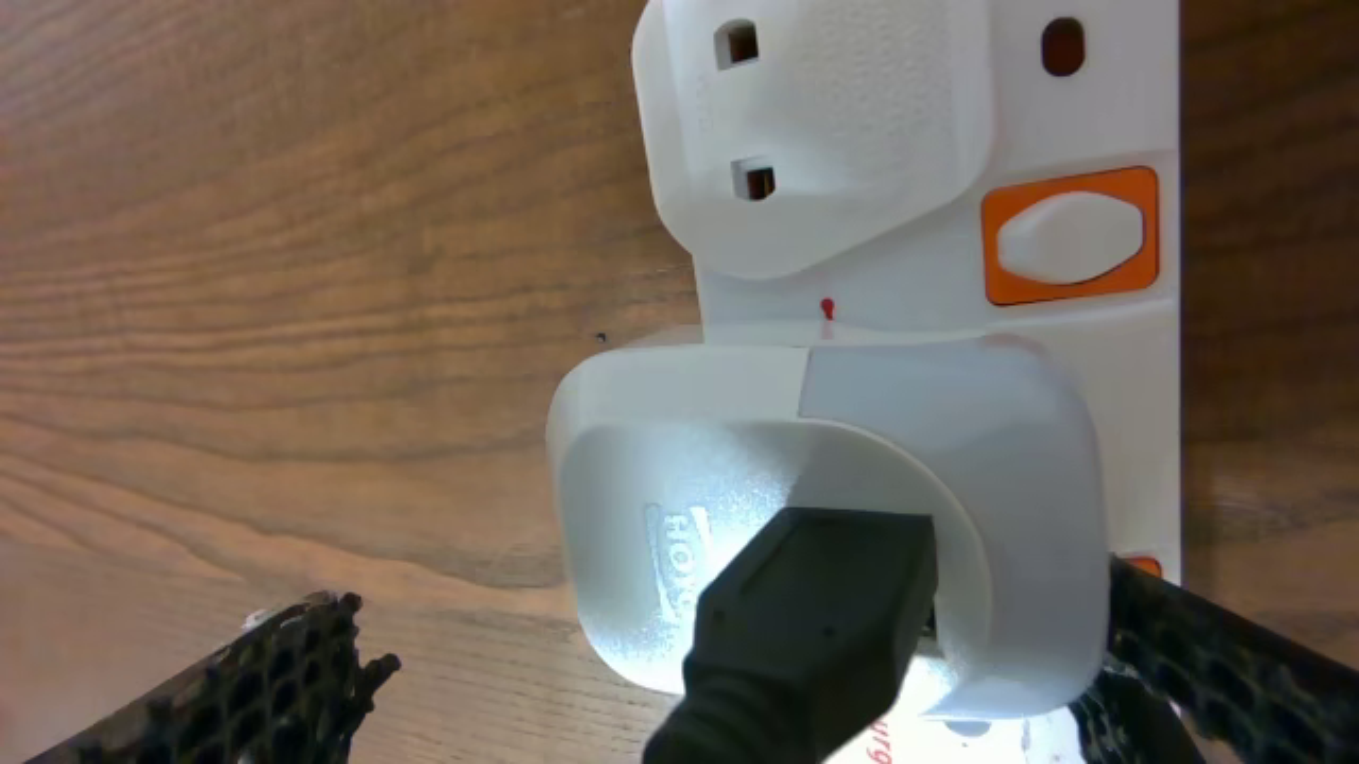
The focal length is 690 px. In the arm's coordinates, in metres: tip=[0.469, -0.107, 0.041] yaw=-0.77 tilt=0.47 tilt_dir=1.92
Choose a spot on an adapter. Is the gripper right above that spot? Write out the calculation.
Adapter: pixel (850, 457)
Where the gripper would land: (671, 631)
Gap right in the image ≈ 0.025 m
Gap up in the image ≈ 0.032 m
Image right, in the arm's axes = (cos(yaw), sin(yaw)) = (cos(-0.77), sin(-0.77)) = (0.718, -0.696)
Image up, in the arm's axes = (-sin(yaw), cos(yaw)) = (0.696, 0.718)
Move = gap right * image right + gap up * image up = 0.025 * (0.718, -0.696) + 0.032 * (0.696, 0.718) = (0.040, 0.006) m
Target = tip + move = (0.469, -0.107) + (0.040, 0.006) = (0.509, -0.101) m
Distance to move = sqrt(0.040^2 + 0.006^2) = 0.040 m
Lined up (within 0.02 m)? 0.040 >= 0.02, so no
